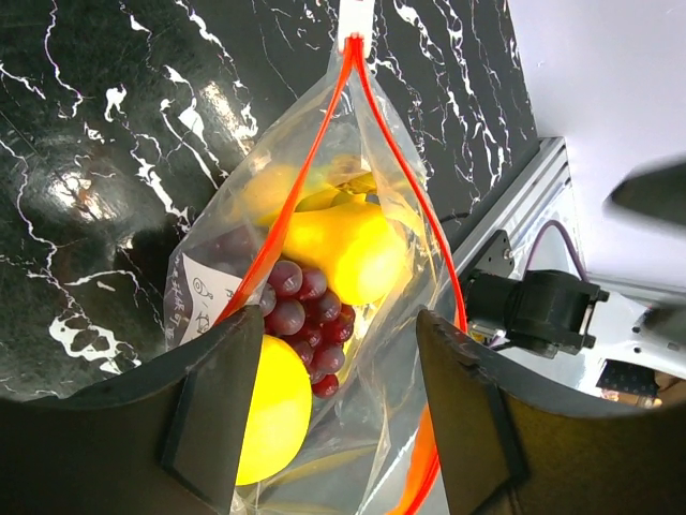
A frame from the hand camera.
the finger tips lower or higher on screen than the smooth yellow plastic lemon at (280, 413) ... higher
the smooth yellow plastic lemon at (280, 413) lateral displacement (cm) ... left 3.0
